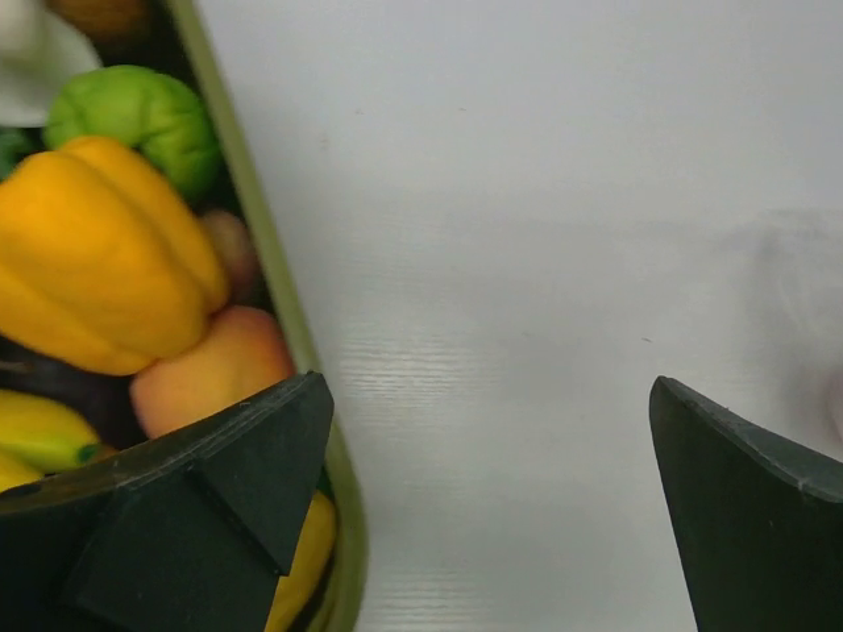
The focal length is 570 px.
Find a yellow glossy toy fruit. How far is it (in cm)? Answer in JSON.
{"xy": [19, 421], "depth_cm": 20.8}
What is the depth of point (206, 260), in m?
0.23
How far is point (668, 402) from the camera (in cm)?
13.2
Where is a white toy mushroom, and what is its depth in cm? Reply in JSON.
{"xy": [15, 52], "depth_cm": 23.1}
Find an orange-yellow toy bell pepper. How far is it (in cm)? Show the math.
Location: (81, 266)
Endpoints: (9, 177), (148, 363)
Apparent size = sqrt((148 - 9)^2 + (363 - 177)^2) = 232 px
Real size: about 7.9 cm
Depth = focal length * real size / apparent size = 570 * 7.9 / 232 = 19.4 cm
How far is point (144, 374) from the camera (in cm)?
23.3
